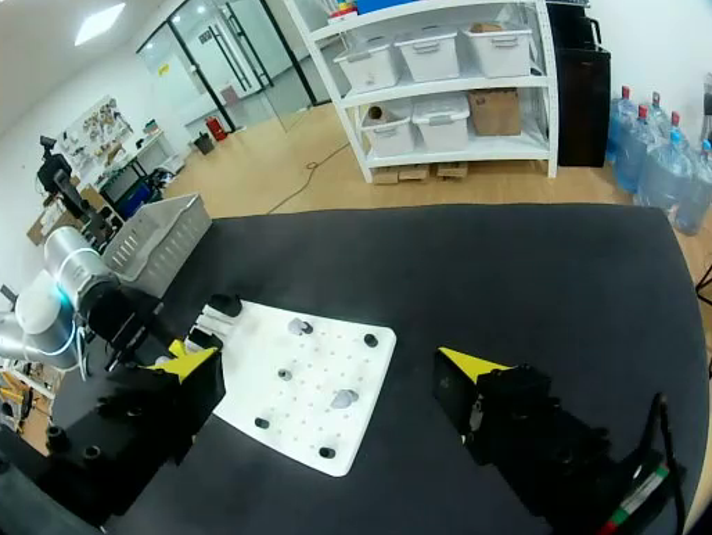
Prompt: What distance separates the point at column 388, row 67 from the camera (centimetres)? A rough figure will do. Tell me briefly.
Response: The point at column 388, row 67 sits about 119 cm away.

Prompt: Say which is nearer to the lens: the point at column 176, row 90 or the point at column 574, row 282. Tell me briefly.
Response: Pretty sure it's the point at column 574, row 282.

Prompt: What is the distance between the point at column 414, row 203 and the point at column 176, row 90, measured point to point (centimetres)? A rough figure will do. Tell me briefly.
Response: It's about 420 cm.

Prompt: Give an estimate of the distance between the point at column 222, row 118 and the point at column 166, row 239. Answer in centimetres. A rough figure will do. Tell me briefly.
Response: Approximately 421 cm.

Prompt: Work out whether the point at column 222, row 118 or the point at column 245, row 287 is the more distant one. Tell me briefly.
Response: The point at column 222, row 118 is further.

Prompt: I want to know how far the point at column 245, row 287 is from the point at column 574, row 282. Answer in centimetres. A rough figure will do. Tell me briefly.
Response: About 44 cm.

